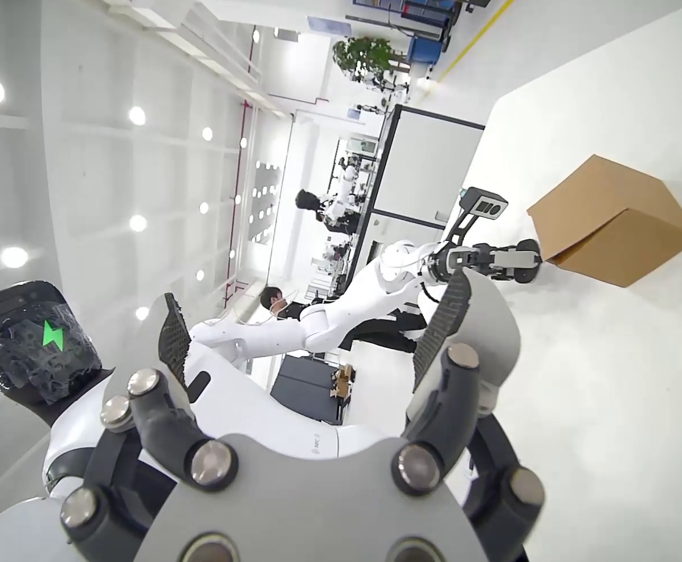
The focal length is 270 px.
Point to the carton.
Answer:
(611, 216)

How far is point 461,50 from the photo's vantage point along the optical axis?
3369 mm

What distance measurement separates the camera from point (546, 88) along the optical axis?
48.7 cm

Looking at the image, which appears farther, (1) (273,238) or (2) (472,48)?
(1) (273,238)

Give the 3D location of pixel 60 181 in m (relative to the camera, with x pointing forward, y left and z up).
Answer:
(2.922, 3.466, 1.230)

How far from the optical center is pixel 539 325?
386mm

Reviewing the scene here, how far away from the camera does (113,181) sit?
3.558 m

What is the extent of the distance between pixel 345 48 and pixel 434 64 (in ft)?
5.598

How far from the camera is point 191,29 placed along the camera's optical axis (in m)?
3.821

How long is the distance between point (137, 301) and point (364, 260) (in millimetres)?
4797

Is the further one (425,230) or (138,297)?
(138,297)

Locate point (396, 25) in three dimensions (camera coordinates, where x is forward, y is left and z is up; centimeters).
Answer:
(416.6, -87.3, 405.4)

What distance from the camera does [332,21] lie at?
430.9cm

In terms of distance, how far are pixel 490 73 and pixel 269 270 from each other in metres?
5.596

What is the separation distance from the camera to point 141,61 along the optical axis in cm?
349.8

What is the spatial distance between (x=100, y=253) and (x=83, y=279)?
0.430 m

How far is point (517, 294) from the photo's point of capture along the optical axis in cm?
44.9

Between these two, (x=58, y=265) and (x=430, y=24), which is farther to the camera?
(x=430, y=24)
